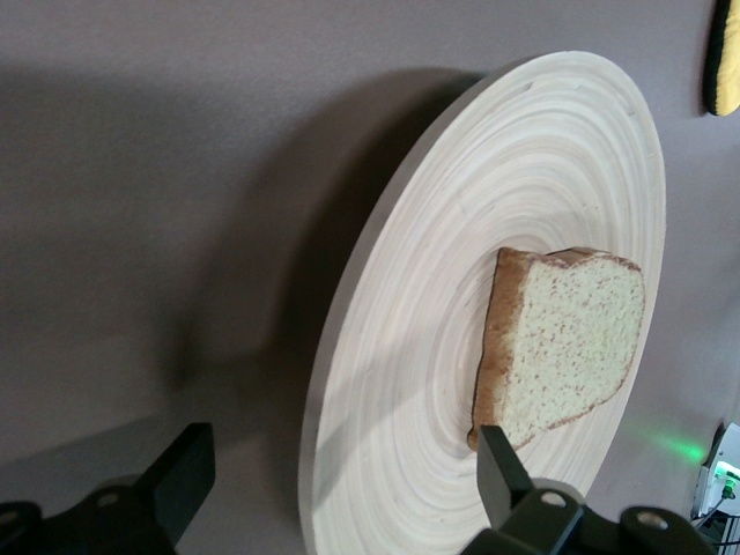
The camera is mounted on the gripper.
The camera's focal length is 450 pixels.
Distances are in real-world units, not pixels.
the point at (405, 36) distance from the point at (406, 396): 6.1 in
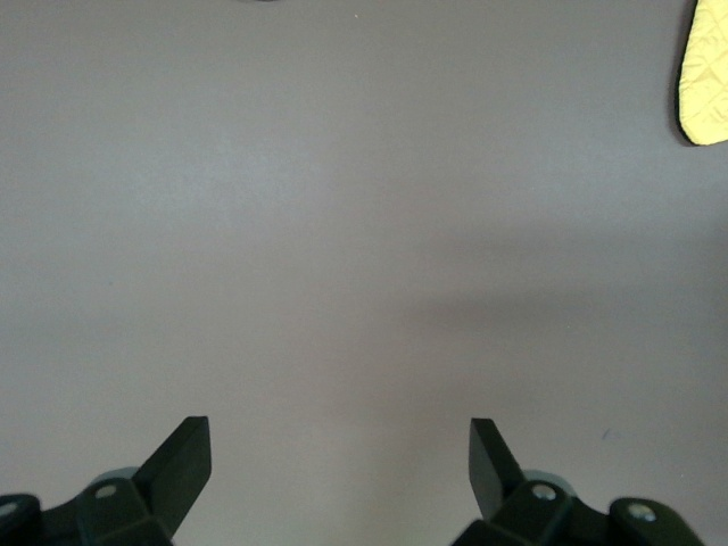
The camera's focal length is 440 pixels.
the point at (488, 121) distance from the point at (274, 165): 11.4 in
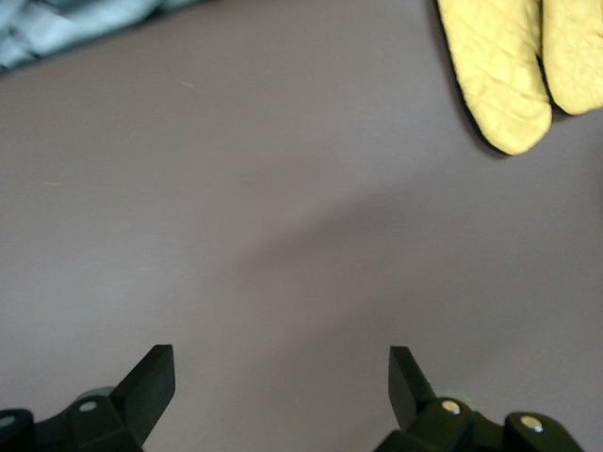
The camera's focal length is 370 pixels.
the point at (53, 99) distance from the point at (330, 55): 10.6 in
